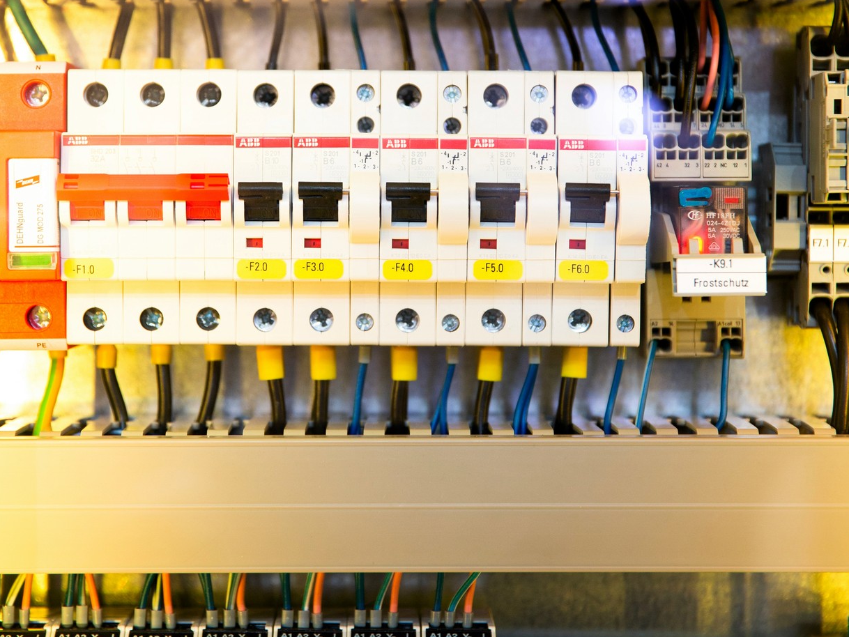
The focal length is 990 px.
distance camera the orange wire @ x=712, y=58
No need to be exact. Spell it out.

Thirty-two centimetres

